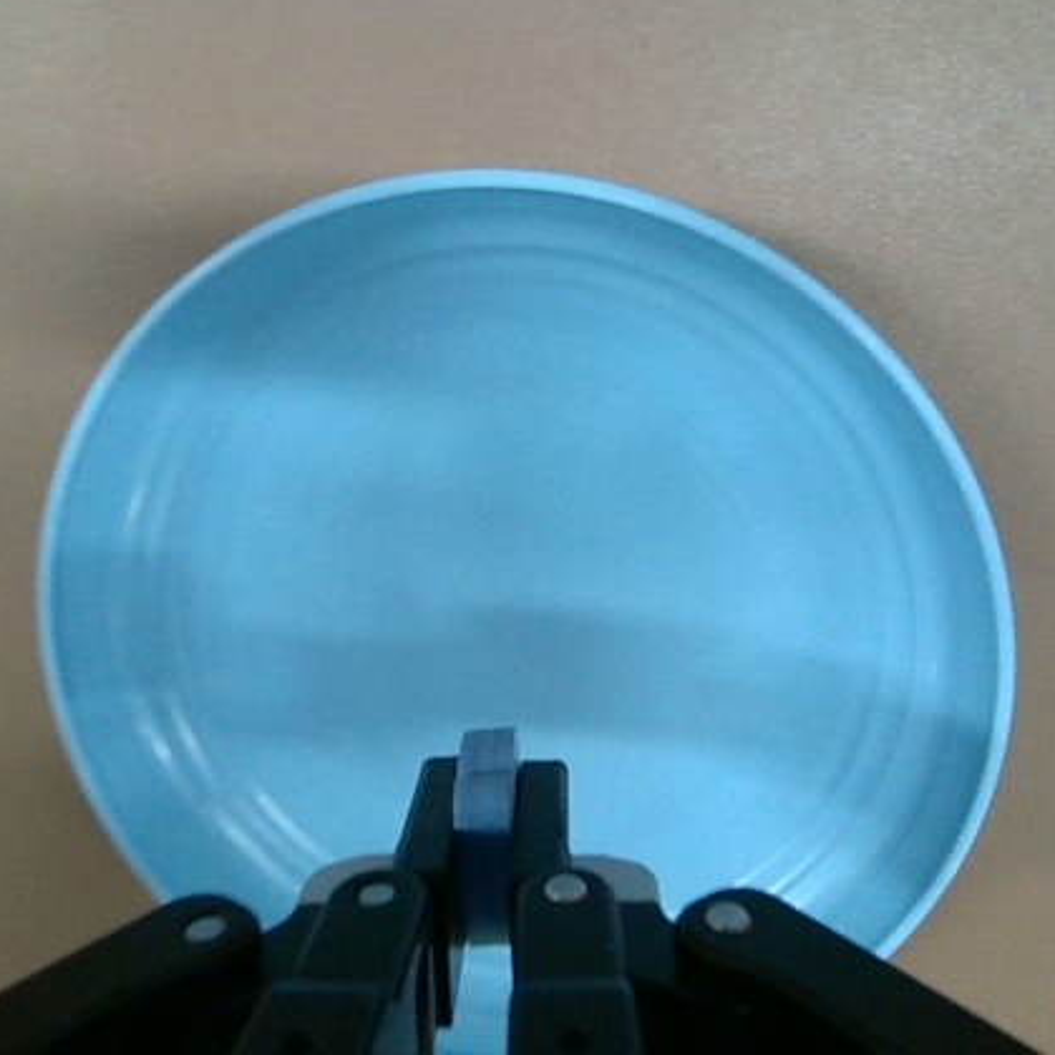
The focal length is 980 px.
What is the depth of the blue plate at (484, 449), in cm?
19.2
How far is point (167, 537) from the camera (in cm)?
21.3
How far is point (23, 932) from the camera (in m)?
0.256
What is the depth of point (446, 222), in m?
0.184
